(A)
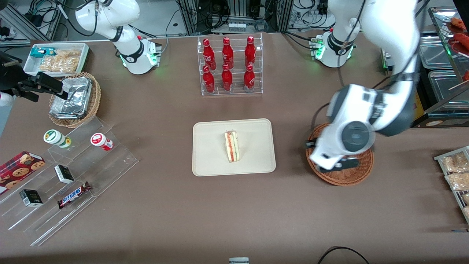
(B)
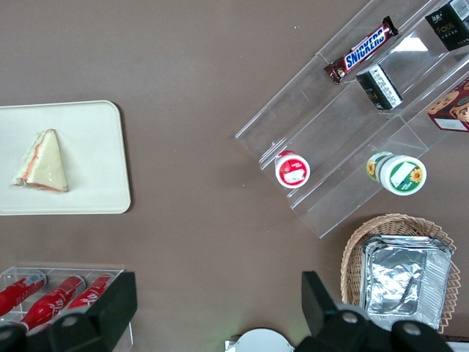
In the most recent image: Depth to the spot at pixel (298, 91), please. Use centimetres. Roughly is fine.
Around 57 centimeters.
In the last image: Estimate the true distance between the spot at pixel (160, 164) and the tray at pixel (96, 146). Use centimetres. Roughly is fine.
Around 14 centimeters.
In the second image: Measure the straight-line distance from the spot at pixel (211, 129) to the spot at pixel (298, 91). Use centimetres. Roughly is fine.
Around 19 centimeters.
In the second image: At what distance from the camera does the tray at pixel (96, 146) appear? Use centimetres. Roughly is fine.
Around 63 centimeters.
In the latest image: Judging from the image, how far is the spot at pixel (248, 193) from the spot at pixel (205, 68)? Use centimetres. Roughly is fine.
Around 27 centimeters.
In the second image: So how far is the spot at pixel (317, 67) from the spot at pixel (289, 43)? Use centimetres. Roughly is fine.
Around 7 centimeters.
